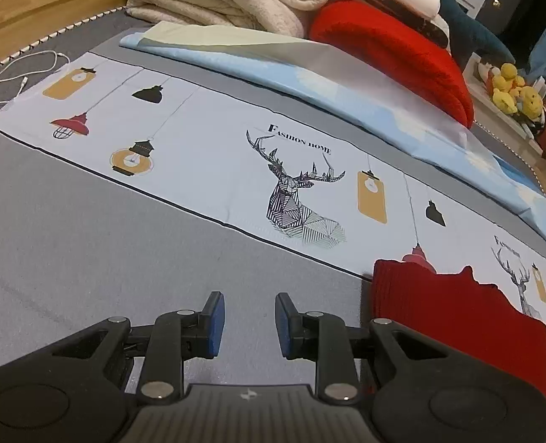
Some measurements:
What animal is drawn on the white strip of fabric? A deer with large branching antlers is drawn on it.
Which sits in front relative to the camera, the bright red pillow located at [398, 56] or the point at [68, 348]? point at [68, 348]
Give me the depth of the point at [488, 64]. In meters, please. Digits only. 1.478
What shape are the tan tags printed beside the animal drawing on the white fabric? Rectangular
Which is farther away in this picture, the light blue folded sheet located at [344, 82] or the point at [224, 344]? light blue folded sheet located at [344, 82]
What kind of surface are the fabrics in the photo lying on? They are lying on a flat surface covered in plain grey fabric, which looks like a bed.
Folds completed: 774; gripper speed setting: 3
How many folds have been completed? 774 folds
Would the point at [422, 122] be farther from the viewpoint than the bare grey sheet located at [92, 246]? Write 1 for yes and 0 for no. 1
